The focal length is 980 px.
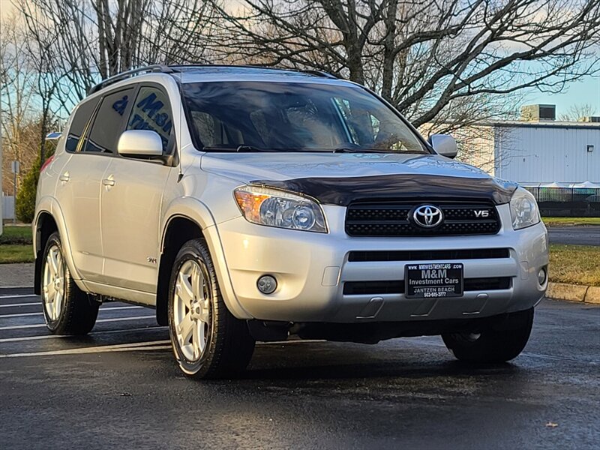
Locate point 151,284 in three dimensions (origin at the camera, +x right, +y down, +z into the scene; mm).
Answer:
(-945, 380, 6266)

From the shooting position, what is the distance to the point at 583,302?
35.3ft

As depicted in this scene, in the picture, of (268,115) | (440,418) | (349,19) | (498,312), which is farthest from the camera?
(349,19)

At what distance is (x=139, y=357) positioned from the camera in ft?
21.8

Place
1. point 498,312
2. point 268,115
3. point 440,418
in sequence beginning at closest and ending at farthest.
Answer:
point 440,418 → point 498,312 → point 268,115

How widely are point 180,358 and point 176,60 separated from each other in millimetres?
11657

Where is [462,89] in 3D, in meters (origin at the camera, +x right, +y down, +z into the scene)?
(3.10, -2.58, 18.73)

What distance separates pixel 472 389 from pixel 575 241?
59.7ft

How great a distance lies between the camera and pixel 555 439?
163 inches

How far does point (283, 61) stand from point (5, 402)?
13081mm

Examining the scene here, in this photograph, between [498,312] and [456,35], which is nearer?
[498,312]

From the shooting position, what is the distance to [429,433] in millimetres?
4262

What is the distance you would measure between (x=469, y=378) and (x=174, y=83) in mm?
2798

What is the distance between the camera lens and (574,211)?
5097cm

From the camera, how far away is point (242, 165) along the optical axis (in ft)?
18.4

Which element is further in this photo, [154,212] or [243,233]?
[154,212]

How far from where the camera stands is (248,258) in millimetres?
5125

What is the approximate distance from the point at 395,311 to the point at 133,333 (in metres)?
3.48

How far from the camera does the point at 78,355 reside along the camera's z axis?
22.2 ft

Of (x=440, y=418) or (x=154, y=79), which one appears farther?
(x=154, y=79)

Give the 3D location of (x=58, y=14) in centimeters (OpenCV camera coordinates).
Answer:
(-454, -394, 1842)

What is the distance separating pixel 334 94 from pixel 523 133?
61.0 meters

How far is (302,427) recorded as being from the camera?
14.4ft
